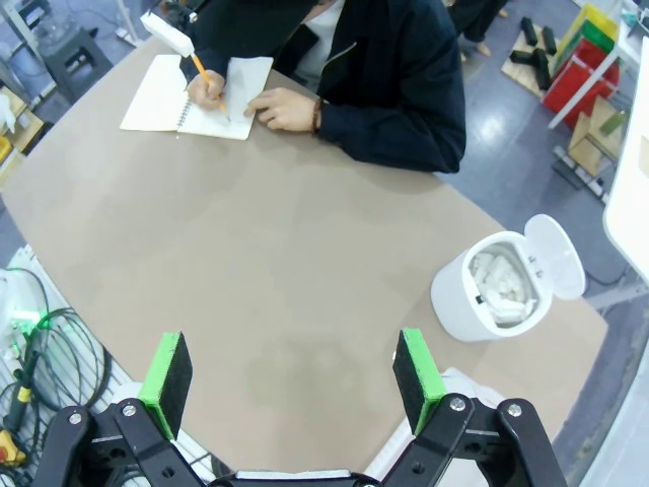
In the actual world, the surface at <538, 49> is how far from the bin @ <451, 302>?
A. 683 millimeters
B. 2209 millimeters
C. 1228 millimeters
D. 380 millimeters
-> B.
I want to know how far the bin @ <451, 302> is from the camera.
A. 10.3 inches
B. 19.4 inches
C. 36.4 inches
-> B.
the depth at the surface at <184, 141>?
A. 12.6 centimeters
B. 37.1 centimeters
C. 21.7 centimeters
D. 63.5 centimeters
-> D.
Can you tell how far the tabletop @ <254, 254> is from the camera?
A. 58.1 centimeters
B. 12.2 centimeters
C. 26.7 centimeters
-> A.
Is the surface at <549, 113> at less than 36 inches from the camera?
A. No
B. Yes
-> A.
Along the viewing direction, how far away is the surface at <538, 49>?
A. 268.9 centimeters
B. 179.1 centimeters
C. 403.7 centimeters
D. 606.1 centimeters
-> B.
